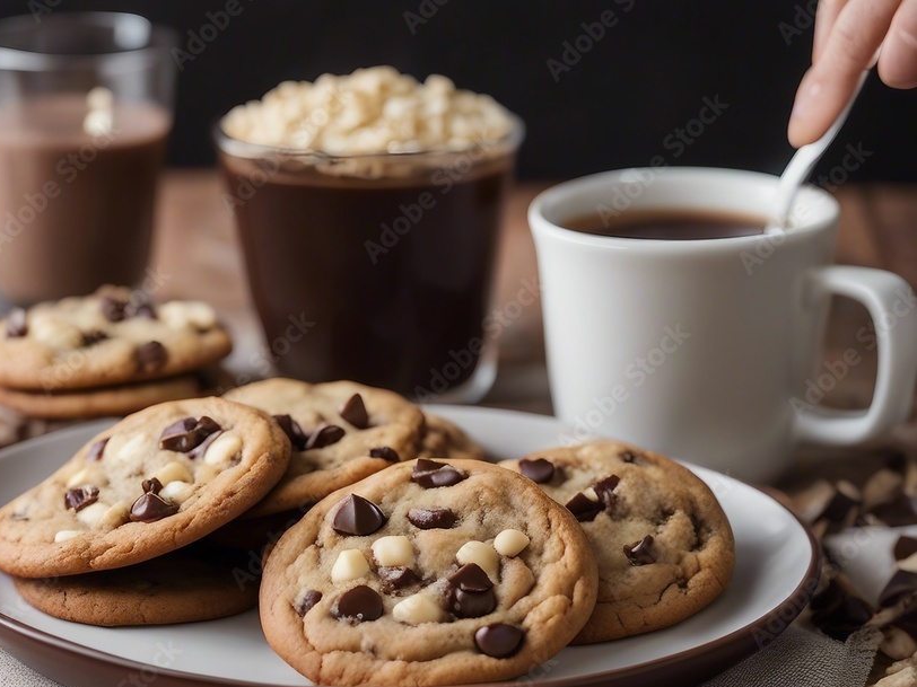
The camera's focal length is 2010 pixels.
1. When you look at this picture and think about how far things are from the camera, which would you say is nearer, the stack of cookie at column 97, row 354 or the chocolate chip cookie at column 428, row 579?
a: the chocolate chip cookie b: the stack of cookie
a: the chocolate chip cookie
